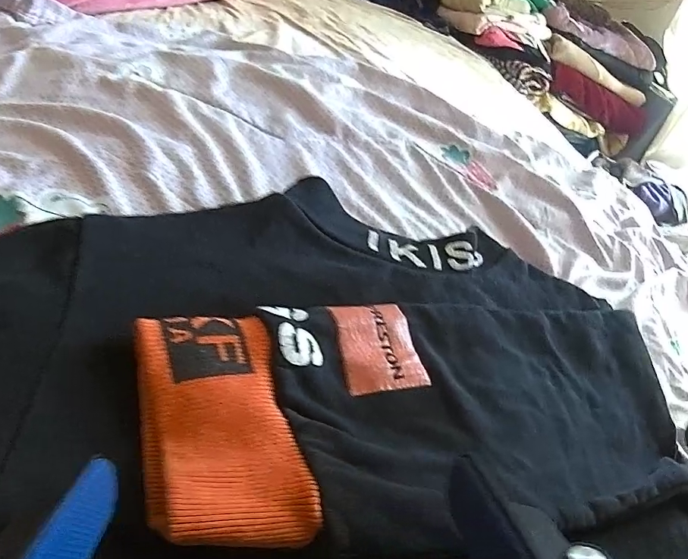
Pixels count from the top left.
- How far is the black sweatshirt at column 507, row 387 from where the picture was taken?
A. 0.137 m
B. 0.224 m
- B
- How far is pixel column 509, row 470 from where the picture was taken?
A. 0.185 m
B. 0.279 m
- A
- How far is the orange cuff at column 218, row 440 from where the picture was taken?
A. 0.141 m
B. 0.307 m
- A
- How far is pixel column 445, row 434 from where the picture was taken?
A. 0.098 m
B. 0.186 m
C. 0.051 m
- B
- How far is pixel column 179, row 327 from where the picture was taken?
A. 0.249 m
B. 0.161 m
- B
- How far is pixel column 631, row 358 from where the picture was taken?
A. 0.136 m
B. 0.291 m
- B
